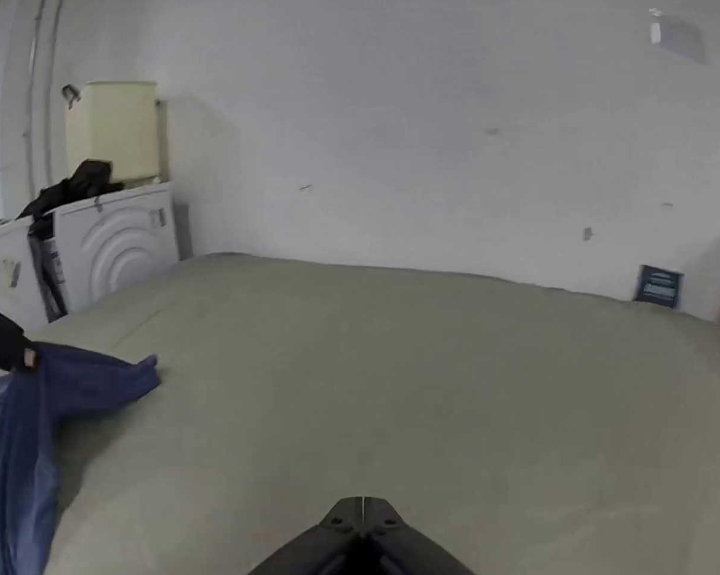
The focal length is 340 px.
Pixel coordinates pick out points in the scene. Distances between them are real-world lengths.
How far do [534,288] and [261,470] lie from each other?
0.888 meters

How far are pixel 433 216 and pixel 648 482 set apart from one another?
37.53 inches

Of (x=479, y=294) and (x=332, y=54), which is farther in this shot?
(x=332, y=54)

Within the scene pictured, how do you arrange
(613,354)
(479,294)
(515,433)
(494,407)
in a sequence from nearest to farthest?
(515,433), (494,407), (613,354), (479,294)

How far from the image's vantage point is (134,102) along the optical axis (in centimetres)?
112.1

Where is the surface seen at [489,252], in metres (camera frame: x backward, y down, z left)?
(-1.053, -0.122, -0.415)

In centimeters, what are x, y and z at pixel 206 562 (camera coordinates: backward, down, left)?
(-19.9, 22.2, 13.4)

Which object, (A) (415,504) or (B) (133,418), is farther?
(B) (133,418)

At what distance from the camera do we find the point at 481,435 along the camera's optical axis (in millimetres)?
351

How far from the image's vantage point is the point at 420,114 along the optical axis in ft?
3.301

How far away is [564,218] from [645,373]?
62.3 centimetres

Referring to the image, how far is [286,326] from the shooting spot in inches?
25.33

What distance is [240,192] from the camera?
4.323 feet

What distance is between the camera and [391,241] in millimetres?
1157

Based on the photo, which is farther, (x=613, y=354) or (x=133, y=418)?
(x=613, y=354)

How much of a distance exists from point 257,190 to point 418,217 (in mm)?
636

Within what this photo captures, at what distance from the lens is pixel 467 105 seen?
3.113 ft

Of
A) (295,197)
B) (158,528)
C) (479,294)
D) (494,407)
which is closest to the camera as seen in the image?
(158,528)

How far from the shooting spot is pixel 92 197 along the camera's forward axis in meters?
0.928

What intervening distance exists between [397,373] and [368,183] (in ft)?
2.650

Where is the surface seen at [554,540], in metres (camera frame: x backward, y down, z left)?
(-0.209, 0.216, -0.176)

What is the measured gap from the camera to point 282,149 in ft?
3.951

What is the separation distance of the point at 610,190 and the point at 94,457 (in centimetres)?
134.8
